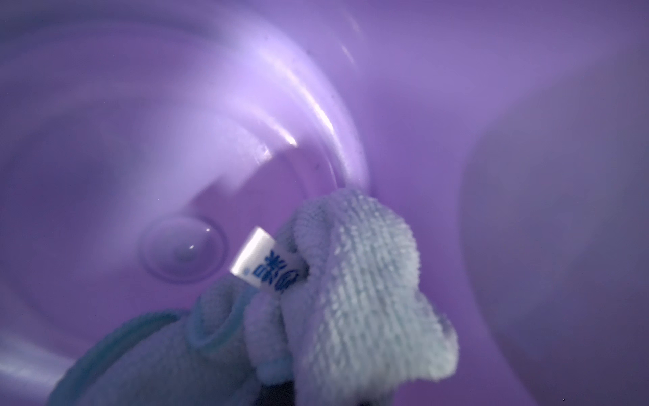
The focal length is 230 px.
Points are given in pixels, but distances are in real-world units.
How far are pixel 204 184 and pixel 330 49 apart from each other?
0.219 feet

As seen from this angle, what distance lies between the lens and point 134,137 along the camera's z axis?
8.0 centimetres

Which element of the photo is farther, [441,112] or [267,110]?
[267,110]

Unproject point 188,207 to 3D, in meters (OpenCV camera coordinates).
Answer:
(-0.054, 0.003, 0.093)

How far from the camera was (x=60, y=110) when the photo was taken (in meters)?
0.07

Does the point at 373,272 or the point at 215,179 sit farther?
the point at 215,179

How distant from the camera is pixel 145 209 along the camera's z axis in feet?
0.29

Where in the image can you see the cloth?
[351,298]

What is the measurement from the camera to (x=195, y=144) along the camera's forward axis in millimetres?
86

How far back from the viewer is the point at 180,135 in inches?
3.30

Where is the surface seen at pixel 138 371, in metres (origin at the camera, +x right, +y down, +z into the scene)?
(-0.057, 0.050, 0.071)

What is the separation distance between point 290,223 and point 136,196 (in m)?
0.06

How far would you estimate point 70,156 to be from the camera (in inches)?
2.96

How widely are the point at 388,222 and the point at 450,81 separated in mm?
39

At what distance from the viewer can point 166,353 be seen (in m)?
0.07

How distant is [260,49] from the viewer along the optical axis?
0.248 ft

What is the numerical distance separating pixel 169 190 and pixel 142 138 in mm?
19
